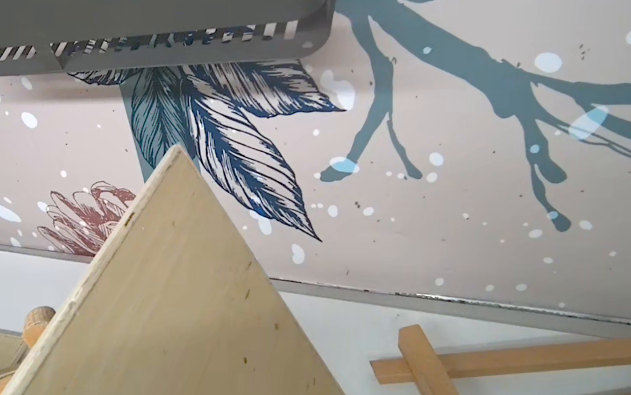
* **closer to camera (the point at 317,204 vs the point at 381,53):** point at 381,53
* **the point at 535,109 depth (from camera) (mm):** 475
* **Euclidean the point at 317,204–the point at 535,109 (mm):** 216
* **the point at 608,37 depth (mm):** 438
* **distance the point at 42,6 to the point at 608,37 (mm):** 423
